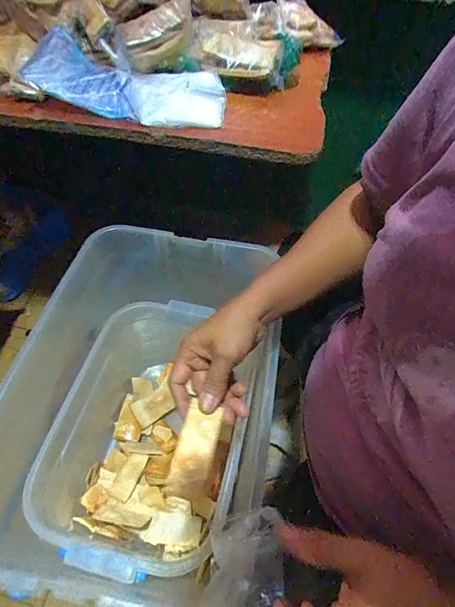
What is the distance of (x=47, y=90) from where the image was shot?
0.427 m

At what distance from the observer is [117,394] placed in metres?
0.658

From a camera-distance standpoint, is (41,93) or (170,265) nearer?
(41,93)

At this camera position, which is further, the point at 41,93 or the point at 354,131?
the point at 354,131

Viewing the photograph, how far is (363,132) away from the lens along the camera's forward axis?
64.5 centimetres

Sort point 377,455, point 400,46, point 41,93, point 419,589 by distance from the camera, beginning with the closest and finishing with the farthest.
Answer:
point 419,589
point 377,455
point 41,93
point 400,46

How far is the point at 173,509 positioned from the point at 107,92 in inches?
22.64

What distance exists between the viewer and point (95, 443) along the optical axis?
1.989 ft

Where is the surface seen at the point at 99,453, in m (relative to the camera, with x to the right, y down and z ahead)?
(-0.218, 0.255, 0.603)

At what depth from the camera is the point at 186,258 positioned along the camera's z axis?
637 millimetres

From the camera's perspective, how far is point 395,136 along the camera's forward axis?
0.292m

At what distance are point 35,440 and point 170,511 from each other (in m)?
0.218

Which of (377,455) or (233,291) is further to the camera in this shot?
(233,291)

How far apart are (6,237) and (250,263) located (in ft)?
3.367

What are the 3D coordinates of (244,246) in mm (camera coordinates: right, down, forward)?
(28, -95, 590)

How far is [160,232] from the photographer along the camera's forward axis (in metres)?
0.601

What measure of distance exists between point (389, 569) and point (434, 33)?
74.2cm

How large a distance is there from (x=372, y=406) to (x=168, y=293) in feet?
1.586

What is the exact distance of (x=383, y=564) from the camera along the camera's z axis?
0.240 meters

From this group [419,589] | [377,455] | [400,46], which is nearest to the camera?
[419,589]

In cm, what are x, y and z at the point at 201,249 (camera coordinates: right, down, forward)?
(-4.5, -9.3, 60.9)

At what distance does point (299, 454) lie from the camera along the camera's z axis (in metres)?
0.405

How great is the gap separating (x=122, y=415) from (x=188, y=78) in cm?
52.8
